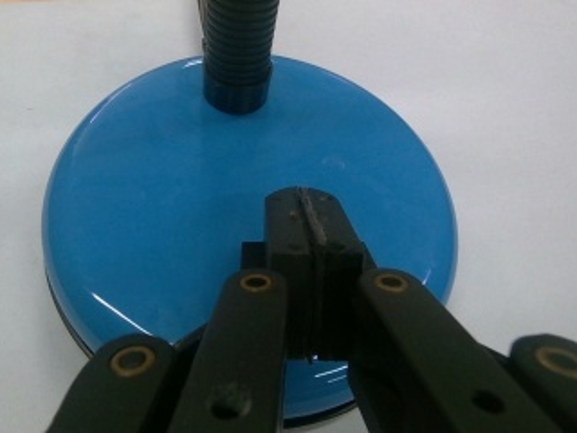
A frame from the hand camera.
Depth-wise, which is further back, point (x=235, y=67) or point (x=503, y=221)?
Point (x=503, y=221).
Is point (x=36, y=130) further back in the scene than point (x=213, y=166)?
Yes.
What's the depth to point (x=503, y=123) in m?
~0.200 metres.
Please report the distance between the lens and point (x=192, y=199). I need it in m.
~0.119 metres.
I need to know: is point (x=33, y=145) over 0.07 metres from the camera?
Yes.
